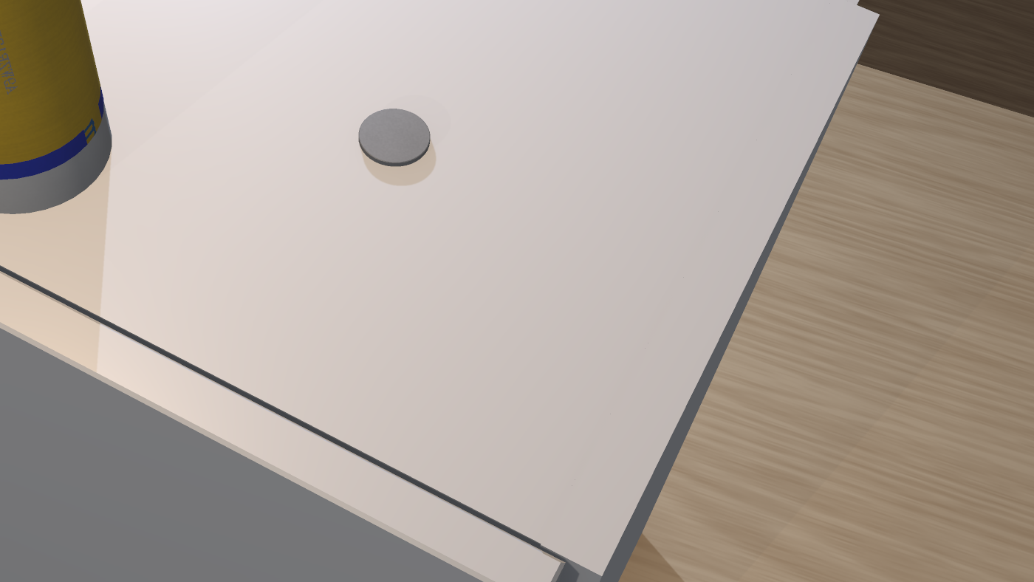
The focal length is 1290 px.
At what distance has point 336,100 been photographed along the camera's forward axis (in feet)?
1.27

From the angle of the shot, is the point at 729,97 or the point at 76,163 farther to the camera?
the point at 729,97

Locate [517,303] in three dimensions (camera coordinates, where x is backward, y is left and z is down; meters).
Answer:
(-0.352, 0.000, 0.003)

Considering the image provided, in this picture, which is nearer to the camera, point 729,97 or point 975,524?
point 729,97

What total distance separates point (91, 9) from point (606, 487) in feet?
0.71

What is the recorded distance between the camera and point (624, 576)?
769mm

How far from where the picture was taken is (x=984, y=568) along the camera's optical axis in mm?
797

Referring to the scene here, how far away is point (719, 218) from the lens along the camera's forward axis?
37.6 cm

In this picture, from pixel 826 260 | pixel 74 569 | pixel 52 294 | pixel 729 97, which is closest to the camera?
pixel 52 294

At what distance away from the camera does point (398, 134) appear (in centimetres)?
37.9

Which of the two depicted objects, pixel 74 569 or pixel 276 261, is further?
pixel 74 569

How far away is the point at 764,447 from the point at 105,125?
56.2cm

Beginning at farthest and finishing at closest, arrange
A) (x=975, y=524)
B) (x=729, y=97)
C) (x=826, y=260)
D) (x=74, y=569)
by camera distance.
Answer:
(x=826, y=260) → (x=975, y=524) → (x=74, y=569) → (x=729, y=97)

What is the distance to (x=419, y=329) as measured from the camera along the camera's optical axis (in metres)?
0.34

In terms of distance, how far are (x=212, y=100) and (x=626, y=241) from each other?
129 mm

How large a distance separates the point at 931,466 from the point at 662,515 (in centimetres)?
18.4

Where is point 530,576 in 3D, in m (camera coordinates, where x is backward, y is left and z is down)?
(-0.309, -0.003, 0.068)

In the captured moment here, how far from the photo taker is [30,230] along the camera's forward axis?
0.35 metres

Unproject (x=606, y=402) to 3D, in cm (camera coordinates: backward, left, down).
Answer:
(-33.8, -2.3, 2.9)

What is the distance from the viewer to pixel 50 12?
0.31m

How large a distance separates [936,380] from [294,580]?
60.6cm

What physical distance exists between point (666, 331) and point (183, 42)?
17.1 centimetres

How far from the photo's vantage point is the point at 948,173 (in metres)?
0.98
